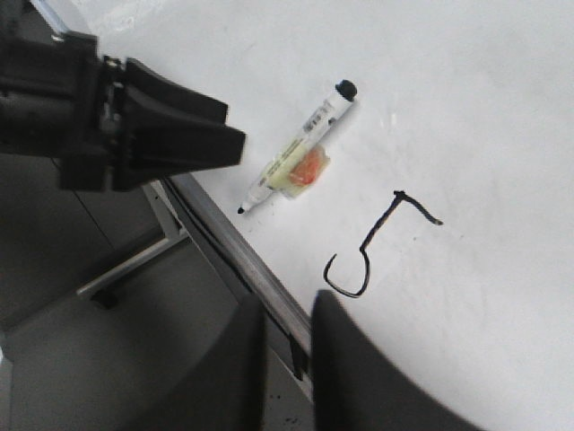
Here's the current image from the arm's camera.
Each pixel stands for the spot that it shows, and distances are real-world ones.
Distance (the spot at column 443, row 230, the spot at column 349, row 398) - 21.3 centimetres
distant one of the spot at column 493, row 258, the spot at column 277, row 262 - The spot at column 277, row 262
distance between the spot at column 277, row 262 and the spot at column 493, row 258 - 15.8 centimetres
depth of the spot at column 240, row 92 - 37.2 centimetres
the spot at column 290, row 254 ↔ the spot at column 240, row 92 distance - 14.4 centimetres
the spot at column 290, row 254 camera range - 33.6 centimetres
